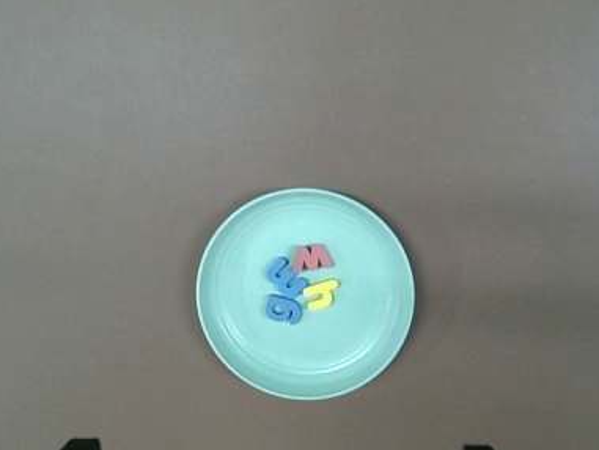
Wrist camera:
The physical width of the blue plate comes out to 20.0 centimetres.
